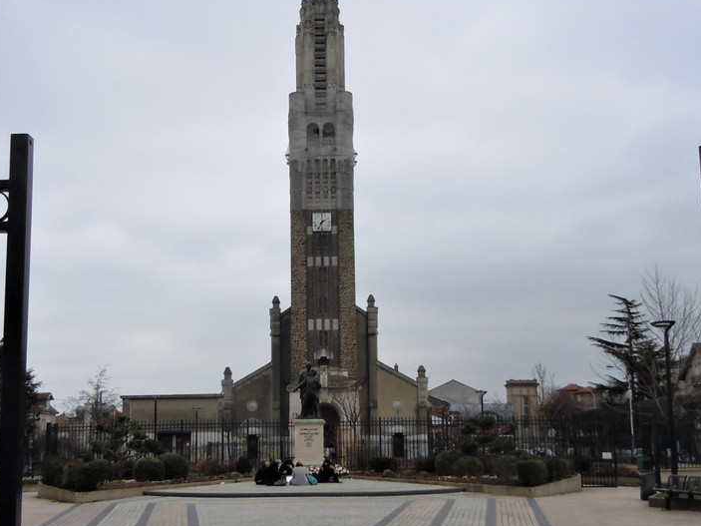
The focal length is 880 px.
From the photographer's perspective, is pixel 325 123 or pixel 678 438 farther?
pixel 325 123

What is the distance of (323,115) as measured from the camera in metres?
72.6

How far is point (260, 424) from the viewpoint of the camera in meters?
40.3

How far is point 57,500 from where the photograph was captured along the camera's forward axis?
76.1ft

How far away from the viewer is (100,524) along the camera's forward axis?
1640cm

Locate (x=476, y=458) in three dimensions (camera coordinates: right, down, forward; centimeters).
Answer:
(388, 605, 2720)

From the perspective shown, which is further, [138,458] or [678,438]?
[678,438]

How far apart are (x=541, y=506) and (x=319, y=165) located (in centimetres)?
5348

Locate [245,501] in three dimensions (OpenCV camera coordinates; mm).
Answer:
(-2533, 5761, 21015)

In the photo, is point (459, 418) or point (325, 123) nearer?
point (459, 418)

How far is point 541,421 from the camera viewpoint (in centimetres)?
3562

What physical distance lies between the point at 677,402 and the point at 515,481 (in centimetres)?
1866

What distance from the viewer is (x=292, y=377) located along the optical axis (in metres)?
68.8

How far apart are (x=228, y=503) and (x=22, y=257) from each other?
1699 cm

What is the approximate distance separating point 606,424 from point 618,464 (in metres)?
6.94

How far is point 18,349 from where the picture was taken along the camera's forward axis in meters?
4.30

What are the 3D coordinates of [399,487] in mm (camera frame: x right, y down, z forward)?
(1351, 6231, 24311)

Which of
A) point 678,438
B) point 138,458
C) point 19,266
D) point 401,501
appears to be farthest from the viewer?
point 678,438

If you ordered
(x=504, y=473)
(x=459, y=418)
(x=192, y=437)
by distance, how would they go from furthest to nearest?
(x=192, y=437) → (x=459, y=418) → (x=504, y=473)

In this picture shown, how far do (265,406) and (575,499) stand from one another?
1938 inches

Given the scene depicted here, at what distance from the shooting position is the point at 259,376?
70103 mm

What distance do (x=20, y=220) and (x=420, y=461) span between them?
2709 cm

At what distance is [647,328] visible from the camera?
5291cm
